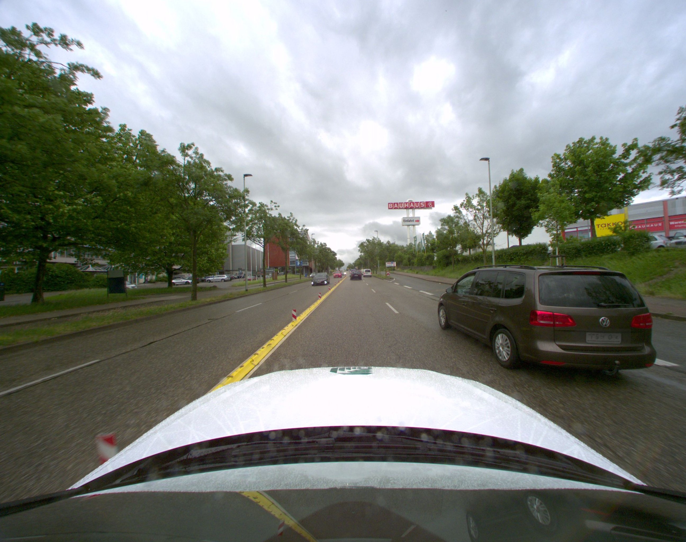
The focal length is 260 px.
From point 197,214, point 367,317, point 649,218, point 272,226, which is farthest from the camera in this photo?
point 649,218

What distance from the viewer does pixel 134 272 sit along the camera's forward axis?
95.2 feet

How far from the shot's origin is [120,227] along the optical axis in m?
15.5

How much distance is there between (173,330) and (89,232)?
41.4 ft

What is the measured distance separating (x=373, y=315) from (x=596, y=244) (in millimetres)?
17447

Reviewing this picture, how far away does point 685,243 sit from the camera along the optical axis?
14.3 metres

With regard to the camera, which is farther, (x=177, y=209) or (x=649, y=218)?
(x=649, y=218)

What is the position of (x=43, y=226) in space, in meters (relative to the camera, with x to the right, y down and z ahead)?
(-15.14, -2.08, 12.76)

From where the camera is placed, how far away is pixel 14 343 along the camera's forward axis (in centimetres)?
645

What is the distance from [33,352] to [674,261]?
79.7ft

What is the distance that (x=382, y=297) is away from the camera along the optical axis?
14.4m

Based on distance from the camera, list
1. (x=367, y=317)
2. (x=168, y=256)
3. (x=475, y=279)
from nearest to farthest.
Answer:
(x=475, y=279)
(x=367, y=317)
(x=168, y=256)

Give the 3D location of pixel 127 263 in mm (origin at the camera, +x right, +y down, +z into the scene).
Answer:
(-22627, -591, 26353)

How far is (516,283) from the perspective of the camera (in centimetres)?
389

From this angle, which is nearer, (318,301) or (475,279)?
(475,279)

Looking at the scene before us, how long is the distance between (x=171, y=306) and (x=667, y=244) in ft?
90.4

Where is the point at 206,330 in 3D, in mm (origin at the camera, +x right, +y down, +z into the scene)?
(-3996, 1716, 7254)

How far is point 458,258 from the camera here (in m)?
38.1

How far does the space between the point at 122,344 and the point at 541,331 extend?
857 cm

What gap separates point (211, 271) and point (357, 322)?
27654mm

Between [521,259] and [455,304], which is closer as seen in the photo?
[455,304]

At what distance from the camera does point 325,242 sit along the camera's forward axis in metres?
64.2

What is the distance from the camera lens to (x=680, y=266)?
1194 cm
